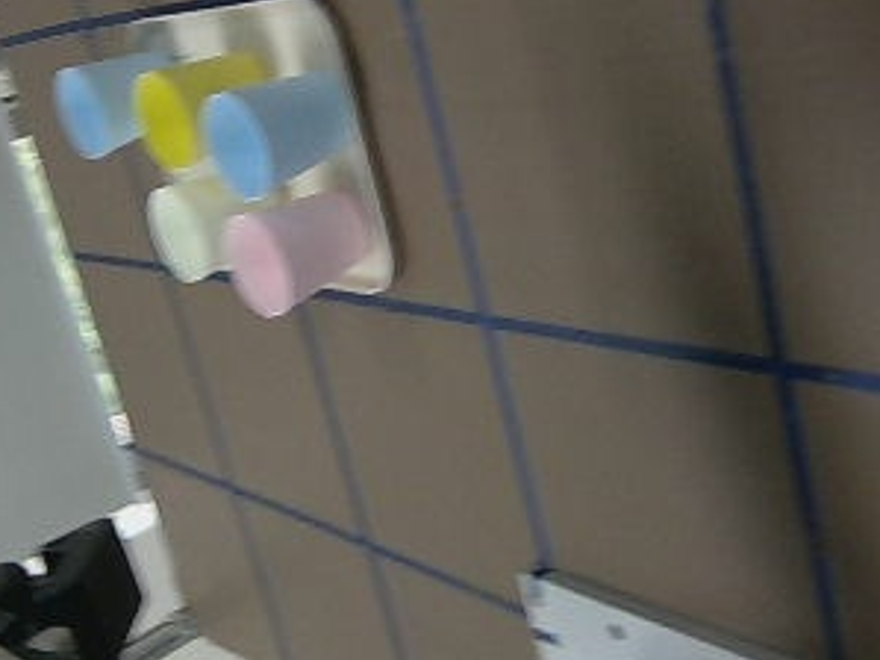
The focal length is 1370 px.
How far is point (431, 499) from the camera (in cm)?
106.1
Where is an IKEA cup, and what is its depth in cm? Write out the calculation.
Location: (275, 128)
Edge pixels: (214, 154), (351, 109)
Apparent size = √((351 − 214)² + (154 − 109)²) = 144 px
Actual size ≈ 9.9 cm
Distance from the camera = focal length × actual size ÷ apparent size = 1370 × 9.9 ÷ 144 = 94.2 cm
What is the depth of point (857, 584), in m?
0.728
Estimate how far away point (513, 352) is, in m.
0.902
